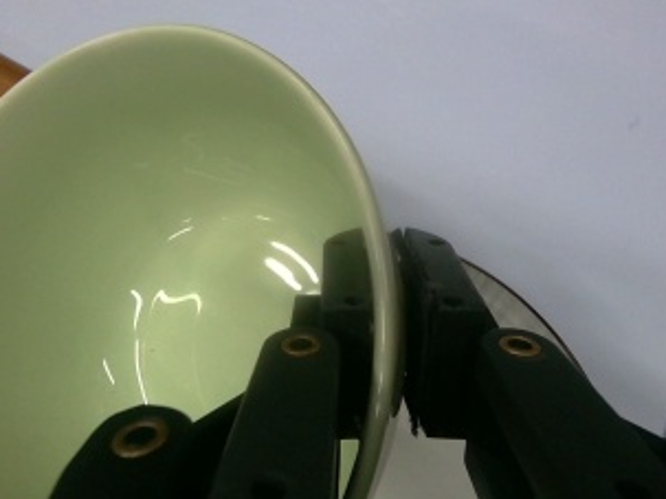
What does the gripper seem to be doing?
Gripping a bowl by its rim
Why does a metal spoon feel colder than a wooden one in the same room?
Metal conducts heat away from your hand faster than wood does.
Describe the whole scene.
A dark gripper has its two fingers on either side of the rim of a shiny light green bowl. The background is a plain, pale surface, and part of another object with a curved, dark edge shows behind the gripper. A bit of something orange-brown is visible at the left edge.
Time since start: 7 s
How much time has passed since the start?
7 seconds
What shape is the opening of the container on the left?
Round
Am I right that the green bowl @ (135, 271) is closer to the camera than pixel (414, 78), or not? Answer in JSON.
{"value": true}
